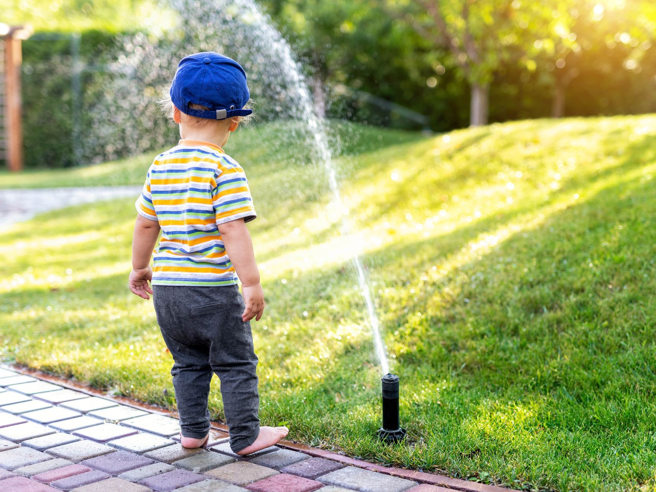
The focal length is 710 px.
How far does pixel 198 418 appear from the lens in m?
2.74

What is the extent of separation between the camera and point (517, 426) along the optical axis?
2.86 m

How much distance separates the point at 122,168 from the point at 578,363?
12.7 m

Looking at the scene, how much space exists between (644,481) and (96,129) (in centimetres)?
1741

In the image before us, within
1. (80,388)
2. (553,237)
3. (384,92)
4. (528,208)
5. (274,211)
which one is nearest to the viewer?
(80,388)

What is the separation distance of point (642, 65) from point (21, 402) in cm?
1765

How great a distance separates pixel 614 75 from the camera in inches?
707

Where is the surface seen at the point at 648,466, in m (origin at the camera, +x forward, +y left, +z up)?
(2.50, -1.11, -0.77)

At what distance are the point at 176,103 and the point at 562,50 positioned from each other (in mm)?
11634

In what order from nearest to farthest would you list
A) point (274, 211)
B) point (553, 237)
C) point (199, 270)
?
point (199, 270)
point (553, 237)
point (274, 211)

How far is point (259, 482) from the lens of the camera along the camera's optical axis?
2.45 meters

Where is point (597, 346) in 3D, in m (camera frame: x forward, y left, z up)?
(3.50, -1.32, -0.49)

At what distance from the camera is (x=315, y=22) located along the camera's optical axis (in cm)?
1601

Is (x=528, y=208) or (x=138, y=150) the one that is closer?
(x=528, y=208)

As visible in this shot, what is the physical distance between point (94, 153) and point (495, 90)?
34.4 ft

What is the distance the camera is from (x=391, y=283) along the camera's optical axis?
473cm

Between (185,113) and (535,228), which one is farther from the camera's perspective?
(535,228)

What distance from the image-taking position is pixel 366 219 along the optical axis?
7.00 m

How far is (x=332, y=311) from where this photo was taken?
14.5 feet

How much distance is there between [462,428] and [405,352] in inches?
36.8

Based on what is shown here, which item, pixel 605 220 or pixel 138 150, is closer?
pixel 605 220

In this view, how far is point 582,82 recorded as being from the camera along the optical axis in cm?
1836

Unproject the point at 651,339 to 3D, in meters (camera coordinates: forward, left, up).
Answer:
(3.48, -1.56, -0.46)
